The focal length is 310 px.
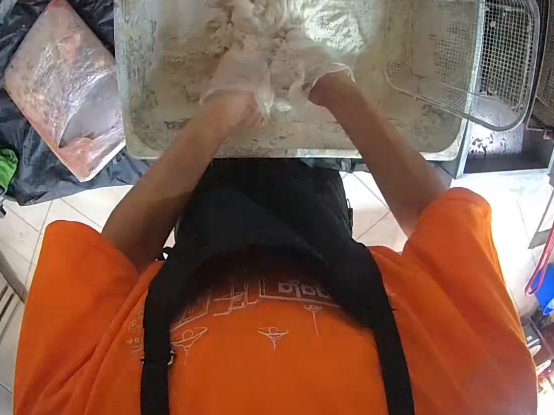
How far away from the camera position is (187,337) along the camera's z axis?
0.647 ft

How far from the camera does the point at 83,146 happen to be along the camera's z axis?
1.683 feet

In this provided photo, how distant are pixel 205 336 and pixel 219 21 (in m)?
0.440

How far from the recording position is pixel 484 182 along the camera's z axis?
6.052ft

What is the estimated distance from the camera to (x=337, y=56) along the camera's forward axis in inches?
18.68

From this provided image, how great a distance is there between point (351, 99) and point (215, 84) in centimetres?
17.1

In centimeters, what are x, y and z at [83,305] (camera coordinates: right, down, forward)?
(-16.8, 8.9, 22.1)

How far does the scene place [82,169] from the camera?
0.532 metres

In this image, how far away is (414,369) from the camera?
0.176 meters

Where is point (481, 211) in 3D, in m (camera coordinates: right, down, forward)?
(0.226, 0.007, 0.285)

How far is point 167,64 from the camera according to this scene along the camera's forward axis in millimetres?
450

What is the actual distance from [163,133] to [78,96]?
21.4 centimetres

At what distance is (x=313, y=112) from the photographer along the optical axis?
55.1cm

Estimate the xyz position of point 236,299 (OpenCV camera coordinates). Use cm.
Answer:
(-3.0, 7.1, 22.7)

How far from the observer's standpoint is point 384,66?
486 mm
